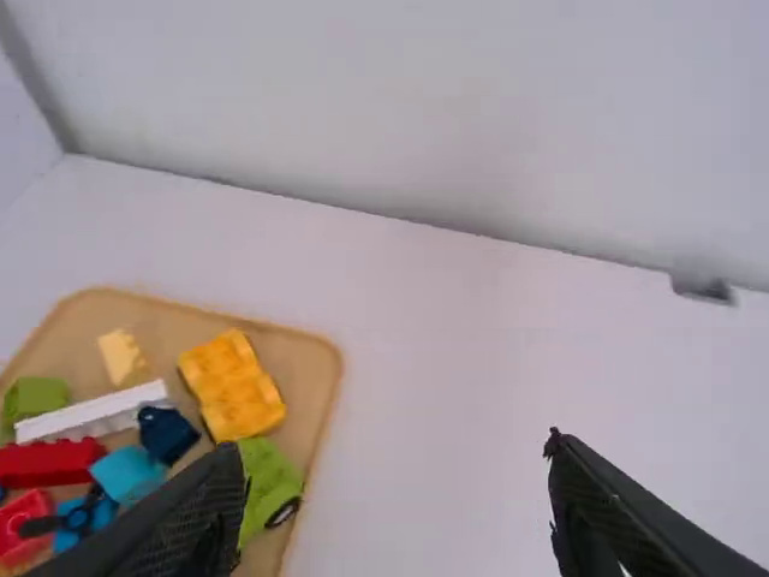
Query: you're the gripper. is the white bar less than 51 cm from your fingertips?
Result: yes
Query: Give the along-axis distance from the fingertip plane to the pale yellow block. Use centimetres.
Result: 24.1 cm
Query: For the pale yellow block, what's the left/right correction for the gripper in centimetres?
Result: 21.8 cm to the left
